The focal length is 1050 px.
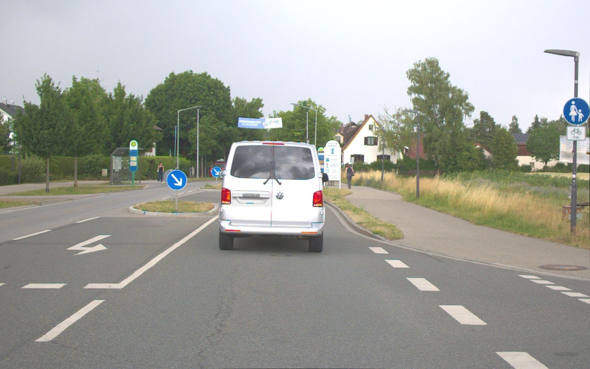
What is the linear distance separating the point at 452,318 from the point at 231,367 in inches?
135

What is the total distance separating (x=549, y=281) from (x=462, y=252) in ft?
16.2

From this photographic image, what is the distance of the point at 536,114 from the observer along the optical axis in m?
22.8

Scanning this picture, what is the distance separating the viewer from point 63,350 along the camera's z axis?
8615mm

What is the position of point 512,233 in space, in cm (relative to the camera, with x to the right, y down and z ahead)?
(533, 128, 2564)

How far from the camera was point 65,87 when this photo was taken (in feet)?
193

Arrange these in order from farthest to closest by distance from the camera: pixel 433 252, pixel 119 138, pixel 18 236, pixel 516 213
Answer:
1. pixel 119 138
2. pixel 516 213
3. pixel 18 236
4. pixel 433 252

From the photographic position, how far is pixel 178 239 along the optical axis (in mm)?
20881

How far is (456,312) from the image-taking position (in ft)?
36.5

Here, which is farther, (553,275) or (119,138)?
(119,138)

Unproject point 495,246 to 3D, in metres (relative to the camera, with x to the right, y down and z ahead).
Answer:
(4.08, 1.31, 21.27)

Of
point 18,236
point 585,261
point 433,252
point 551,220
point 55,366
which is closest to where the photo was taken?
point 55,366

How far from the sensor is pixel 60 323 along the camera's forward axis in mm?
9993

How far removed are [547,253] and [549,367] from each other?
39.0 feet

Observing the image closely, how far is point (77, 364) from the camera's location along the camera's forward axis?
312 inches

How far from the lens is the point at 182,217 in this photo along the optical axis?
1158 inches

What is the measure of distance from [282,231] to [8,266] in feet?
15.3

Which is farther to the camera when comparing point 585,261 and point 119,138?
point 119,138

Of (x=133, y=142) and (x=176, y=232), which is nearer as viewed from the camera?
(x=176, y=232)

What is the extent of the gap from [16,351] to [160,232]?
14164 millimetres

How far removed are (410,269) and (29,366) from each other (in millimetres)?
9022

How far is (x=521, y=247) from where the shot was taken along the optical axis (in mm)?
21171

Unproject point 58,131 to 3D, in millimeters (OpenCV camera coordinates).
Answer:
(-12759, -2683, 57204)
